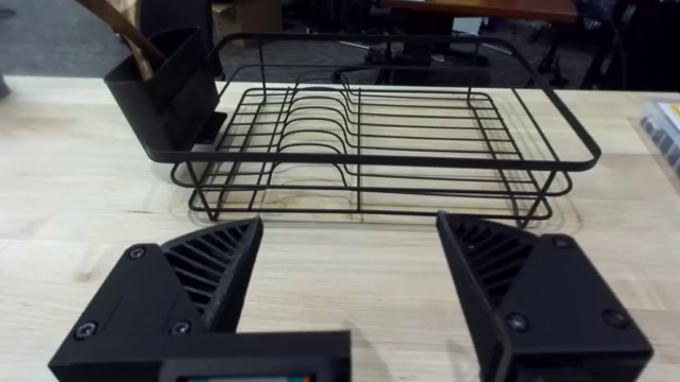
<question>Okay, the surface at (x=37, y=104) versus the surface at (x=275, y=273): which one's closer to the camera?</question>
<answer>the surface at (x=275, y=273)</answer>
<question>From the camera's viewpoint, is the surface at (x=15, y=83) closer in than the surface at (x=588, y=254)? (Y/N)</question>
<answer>N</answer>
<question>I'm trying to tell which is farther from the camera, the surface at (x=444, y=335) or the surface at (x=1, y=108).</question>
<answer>the surface at (x=1, y=108)</answer>
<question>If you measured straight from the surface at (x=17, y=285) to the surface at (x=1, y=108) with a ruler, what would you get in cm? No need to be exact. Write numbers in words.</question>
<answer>forty centimetres</answer>
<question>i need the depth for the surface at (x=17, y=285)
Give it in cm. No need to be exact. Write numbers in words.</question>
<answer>thirty-four centimetres</answer>
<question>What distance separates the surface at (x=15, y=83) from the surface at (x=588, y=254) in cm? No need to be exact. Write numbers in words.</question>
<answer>eighty-eight centimetres</answer>
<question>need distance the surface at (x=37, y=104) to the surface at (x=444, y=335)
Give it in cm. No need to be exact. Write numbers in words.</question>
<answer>sixty-eight centimetres</answer>
